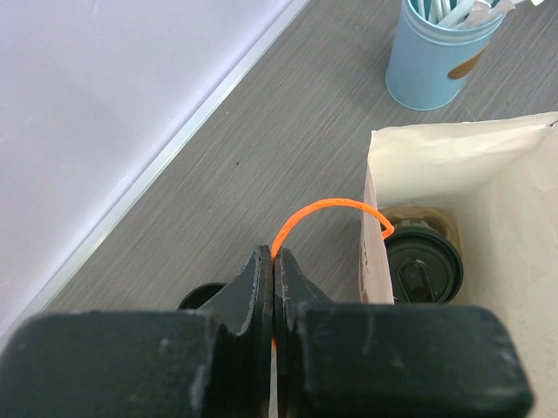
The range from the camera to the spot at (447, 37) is 0.35 m.
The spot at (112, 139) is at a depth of 0.47 m.
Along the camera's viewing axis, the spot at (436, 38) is 0.36 m out.
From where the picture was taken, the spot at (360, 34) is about 0.53 m away.
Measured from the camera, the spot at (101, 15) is 0.36 m away.
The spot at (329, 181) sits 0.49 m from the camera.
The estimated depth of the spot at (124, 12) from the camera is 0.38 m.
